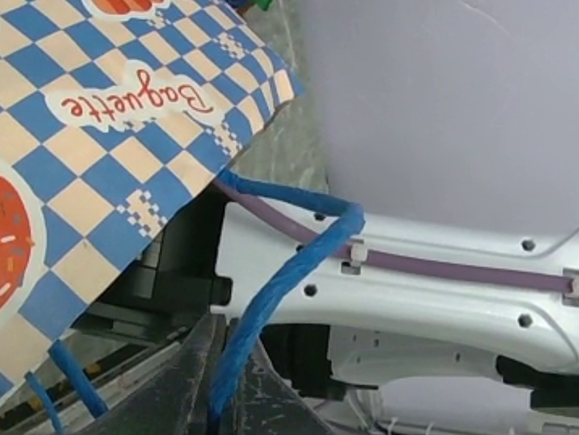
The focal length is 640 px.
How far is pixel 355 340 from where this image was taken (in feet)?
1.647

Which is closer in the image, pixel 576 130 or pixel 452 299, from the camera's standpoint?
pixel 452 299

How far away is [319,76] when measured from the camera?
2.821 ft

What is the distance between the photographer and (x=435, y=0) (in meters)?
0.758

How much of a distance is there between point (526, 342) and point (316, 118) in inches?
22.70

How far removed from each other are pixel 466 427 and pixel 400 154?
0.388 m

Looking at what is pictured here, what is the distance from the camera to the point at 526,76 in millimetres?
730

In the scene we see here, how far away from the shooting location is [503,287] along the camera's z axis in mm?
276

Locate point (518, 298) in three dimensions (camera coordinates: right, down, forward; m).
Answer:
(0.098, 0.035, 0.274)

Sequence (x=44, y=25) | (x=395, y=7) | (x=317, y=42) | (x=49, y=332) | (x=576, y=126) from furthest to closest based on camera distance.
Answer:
(x=317, y=42)
(x=395, y=7)
(x=576, y=126)
(x=44, y=25)
(x=49, y=332)

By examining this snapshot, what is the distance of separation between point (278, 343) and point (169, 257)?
0.342 meters

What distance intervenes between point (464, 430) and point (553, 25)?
52.7 centimetres

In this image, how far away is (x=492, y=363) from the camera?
0.384 m

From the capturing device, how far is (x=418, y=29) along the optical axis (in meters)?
0.778

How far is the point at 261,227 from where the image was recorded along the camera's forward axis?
277 mm

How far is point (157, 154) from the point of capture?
0.190 meters

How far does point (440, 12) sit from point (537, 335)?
0.569m

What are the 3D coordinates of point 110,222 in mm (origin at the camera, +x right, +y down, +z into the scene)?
(-48, 1, 168)

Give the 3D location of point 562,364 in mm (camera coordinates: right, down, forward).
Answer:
(120, 65, 280)

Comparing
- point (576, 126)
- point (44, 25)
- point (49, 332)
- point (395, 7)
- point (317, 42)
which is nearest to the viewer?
point (49, 332)

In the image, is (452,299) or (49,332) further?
(452,299)

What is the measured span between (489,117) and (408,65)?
11.7 cm

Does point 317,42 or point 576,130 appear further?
point 317,42
